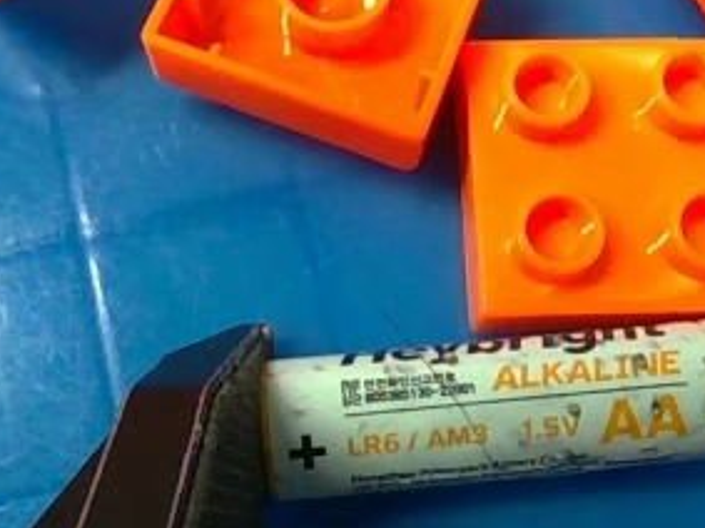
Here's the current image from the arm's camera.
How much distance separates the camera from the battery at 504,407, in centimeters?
around 9.7 cm

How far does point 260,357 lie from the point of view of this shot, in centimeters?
around 9.8 cm

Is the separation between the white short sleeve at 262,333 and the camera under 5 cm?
not found

